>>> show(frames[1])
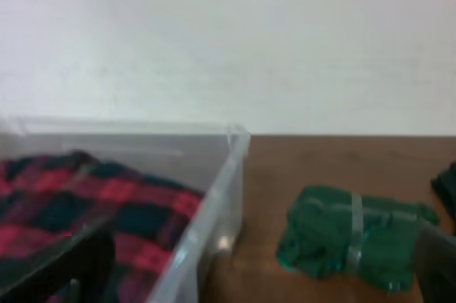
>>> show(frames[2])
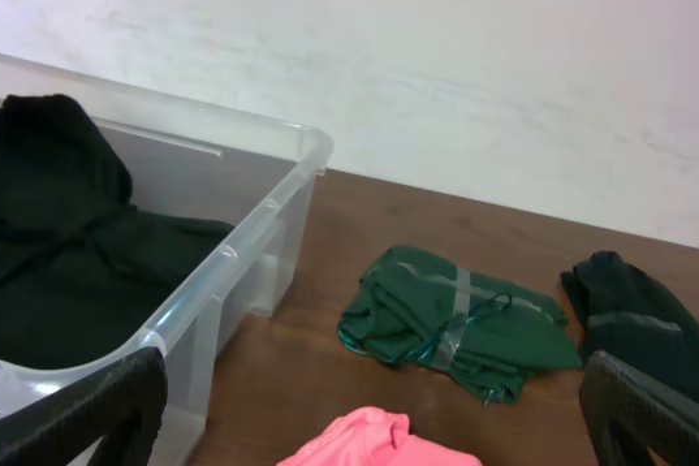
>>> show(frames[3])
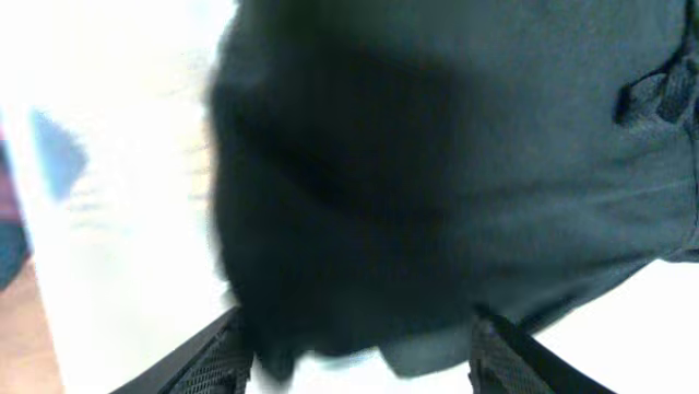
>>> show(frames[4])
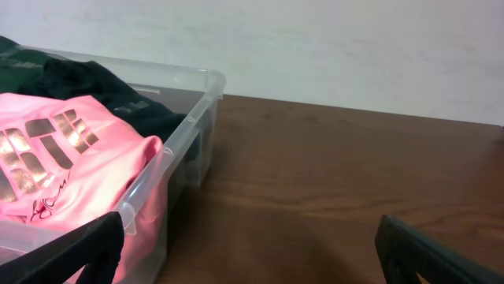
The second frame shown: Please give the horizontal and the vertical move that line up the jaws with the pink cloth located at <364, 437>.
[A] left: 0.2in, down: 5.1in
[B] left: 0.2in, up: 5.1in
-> A
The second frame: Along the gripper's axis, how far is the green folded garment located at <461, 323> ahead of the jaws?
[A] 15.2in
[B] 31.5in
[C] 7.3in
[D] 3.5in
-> C
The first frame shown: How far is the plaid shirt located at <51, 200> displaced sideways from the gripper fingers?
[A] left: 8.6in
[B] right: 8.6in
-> A
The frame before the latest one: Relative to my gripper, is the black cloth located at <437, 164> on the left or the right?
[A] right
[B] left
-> A
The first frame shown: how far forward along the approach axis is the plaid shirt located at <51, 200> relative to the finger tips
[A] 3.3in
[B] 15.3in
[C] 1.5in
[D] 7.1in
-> D
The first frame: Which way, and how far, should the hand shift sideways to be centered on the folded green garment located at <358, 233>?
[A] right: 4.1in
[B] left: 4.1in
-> A
